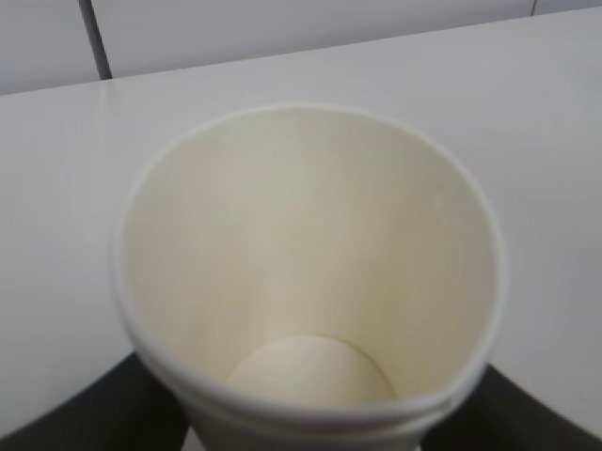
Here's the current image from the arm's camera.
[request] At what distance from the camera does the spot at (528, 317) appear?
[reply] Around 16.5 cm.
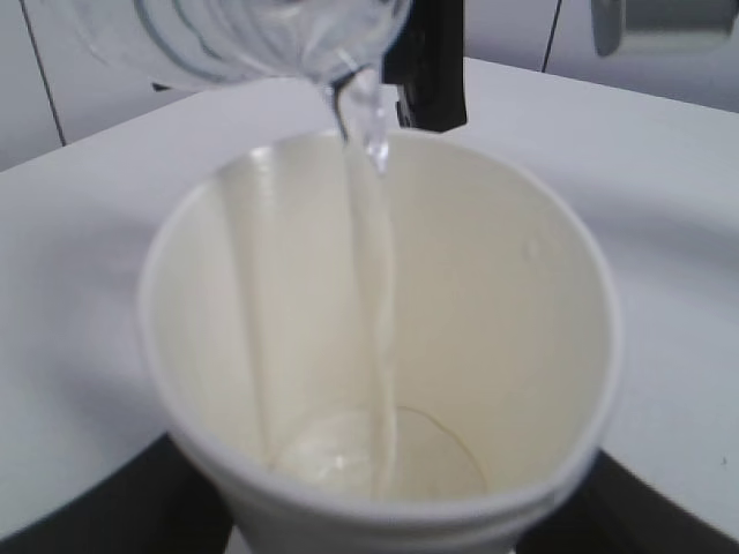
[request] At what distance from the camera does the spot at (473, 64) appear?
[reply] Around 62.9 cm.
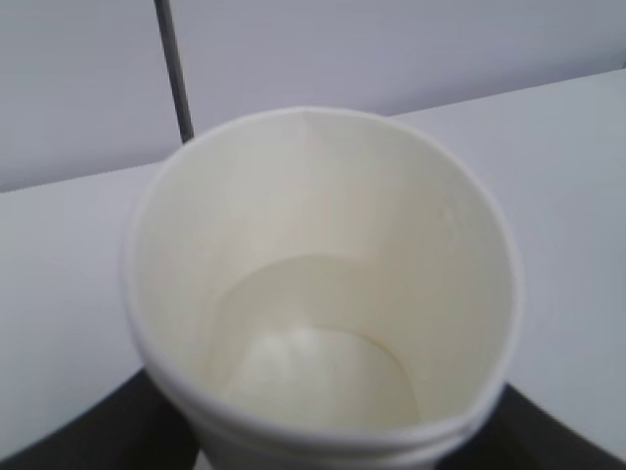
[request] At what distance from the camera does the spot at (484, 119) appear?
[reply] Around 33.9 cm.
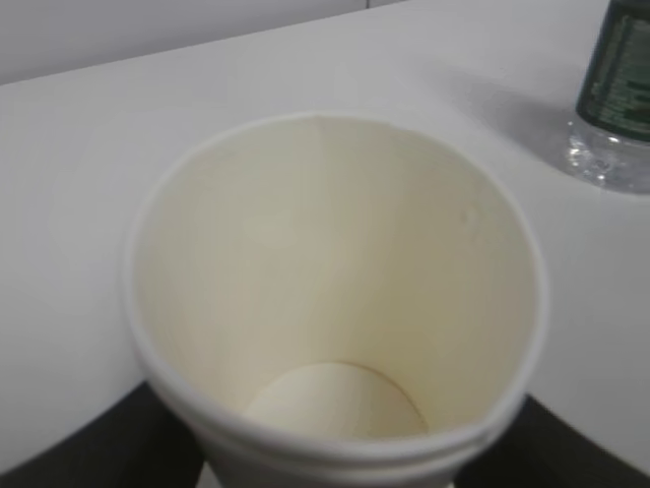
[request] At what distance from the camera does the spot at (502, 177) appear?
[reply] Around 24.4 cm.
